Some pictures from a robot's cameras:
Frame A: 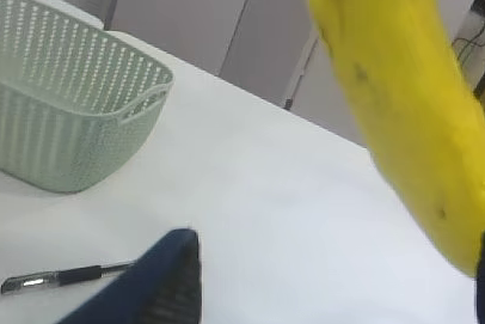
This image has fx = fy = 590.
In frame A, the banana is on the right.
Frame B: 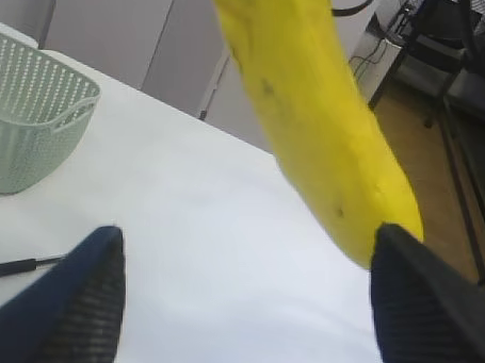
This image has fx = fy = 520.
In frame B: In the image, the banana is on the right.
